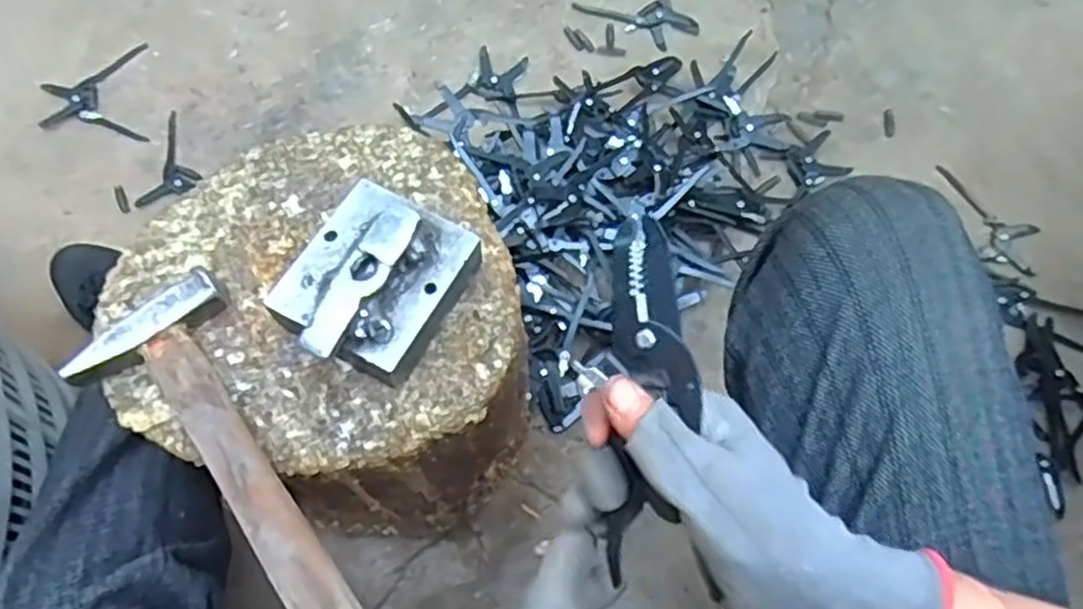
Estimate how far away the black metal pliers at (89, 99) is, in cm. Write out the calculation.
Opposite edges: (38, 124), (147, 43)
True size across the view ≈ 16.0 cm
Apparent size = √((147 - 38)² + (124 - 43)²) = 136 px
Focal length ≈ 750 px
Distance from the camera = focal length · true size / apparent size = 750 · 16.0 / 136 = 88.2 cm
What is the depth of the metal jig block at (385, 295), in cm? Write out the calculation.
Opposite edges: (419, 206), (321, 358)
True size across the view ≈ 10.0 cm
Apparent size = √((419 - 321)² + (358 - 206)²) = 181 px
Distance from the camera = focal length · true size / apparent size = 750 · 10.0 / 181 = 41.4 cm
